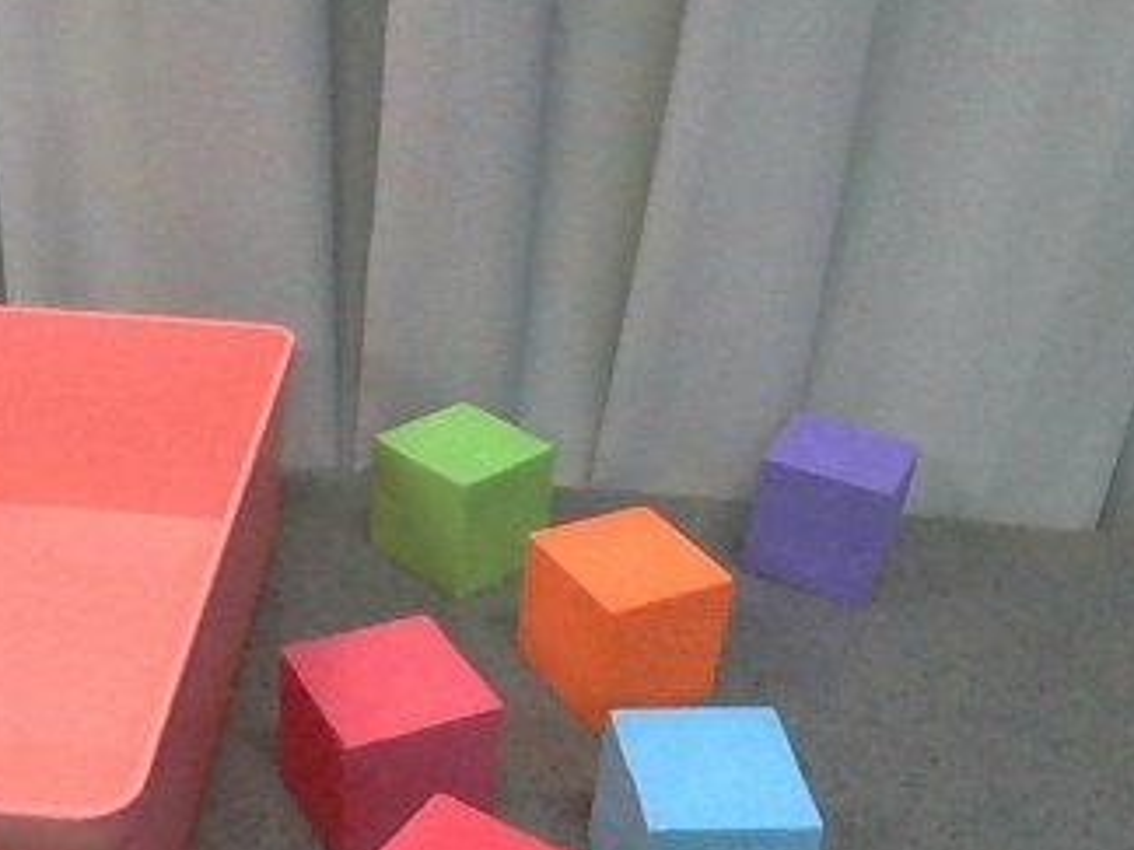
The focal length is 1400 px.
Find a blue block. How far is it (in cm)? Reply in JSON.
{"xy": [708, 827], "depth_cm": 43.2}
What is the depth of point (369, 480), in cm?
72.8
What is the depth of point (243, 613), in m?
0.561
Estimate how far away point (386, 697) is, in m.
0.476
